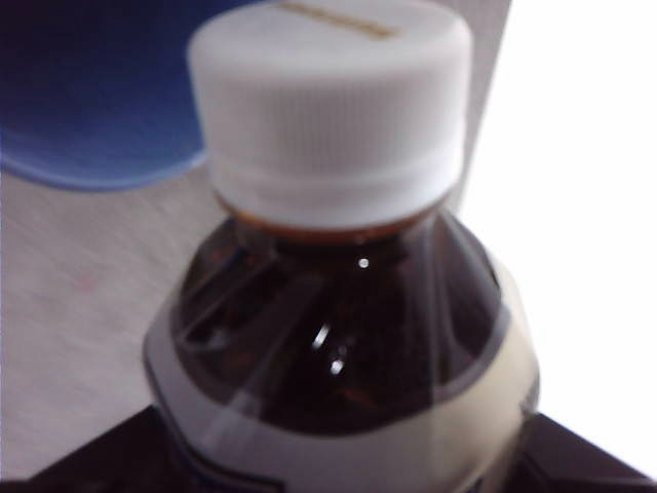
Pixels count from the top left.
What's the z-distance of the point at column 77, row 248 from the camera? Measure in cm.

23.7cm or so.

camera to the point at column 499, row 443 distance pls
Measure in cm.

Its depth is about 7.9cm.

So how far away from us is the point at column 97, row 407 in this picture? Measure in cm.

Somewhere near 30.3cm.

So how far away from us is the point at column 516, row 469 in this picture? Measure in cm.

7.3cm, roughly.

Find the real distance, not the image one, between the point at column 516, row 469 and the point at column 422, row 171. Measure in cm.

They're about 20.1cm apart.

